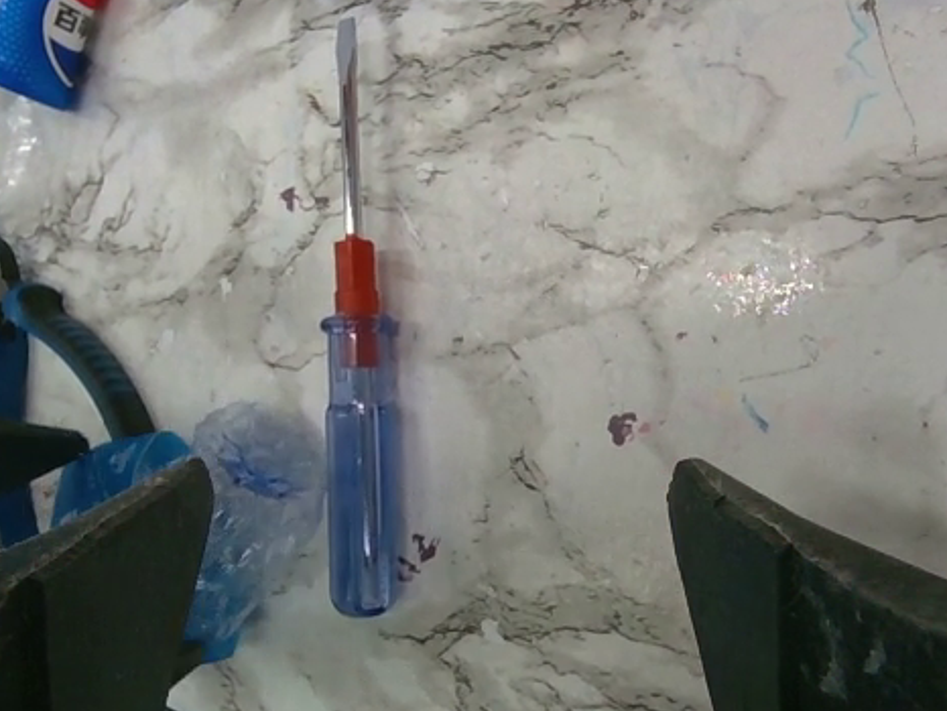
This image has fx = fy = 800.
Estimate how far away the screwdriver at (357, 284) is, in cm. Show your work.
Actual span: about 20.3 cm
Endpoints: (349, 17), (368, 616)
Span in pixels = sqrt((368 - 349)^2 + (616 - 17)^2) = 599 px
Distance = focal length * actual span / span in pixels = 800 * 20.3 / 599 = 27.1 cm
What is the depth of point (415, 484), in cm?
26.0
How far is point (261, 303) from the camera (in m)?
0.301
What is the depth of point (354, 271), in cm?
25.2
